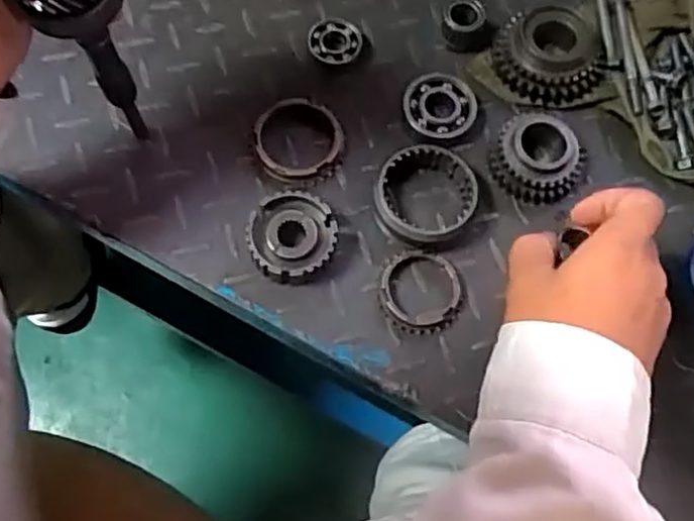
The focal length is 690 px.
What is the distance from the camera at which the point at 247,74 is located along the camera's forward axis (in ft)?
1.655

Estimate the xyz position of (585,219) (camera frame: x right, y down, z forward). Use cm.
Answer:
(13.4, -2.3, 38.6)

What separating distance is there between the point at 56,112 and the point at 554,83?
351 mm

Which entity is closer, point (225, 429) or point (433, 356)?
point (433, 356)

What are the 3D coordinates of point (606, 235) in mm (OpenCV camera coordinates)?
(131, -12, 347)

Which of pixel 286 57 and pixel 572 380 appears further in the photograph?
pixel 286 57

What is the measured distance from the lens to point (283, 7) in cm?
52.2

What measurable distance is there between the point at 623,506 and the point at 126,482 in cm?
52.9

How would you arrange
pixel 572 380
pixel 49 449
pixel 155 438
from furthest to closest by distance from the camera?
pixel 155 438
pixel 49 449
pixel 572 380

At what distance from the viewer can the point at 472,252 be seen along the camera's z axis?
18.05 inches

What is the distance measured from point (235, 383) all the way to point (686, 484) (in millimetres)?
786

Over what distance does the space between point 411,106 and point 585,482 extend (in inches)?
11.14

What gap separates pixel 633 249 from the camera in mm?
336

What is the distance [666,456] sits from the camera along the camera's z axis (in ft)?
1.426

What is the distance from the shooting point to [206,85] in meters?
0.500

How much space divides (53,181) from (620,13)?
0.425 meters

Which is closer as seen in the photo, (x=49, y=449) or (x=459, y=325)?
(x=459, y=325)

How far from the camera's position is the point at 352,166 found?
1.575ft

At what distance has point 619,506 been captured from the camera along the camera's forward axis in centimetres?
29.0

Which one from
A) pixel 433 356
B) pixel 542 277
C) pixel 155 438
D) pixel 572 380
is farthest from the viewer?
pixel 155 438

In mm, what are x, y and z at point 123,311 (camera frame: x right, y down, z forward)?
(-372, 85, 1143)

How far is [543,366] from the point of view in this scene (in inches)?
12.56

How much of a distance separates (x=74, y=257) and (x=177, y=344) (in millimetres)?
366
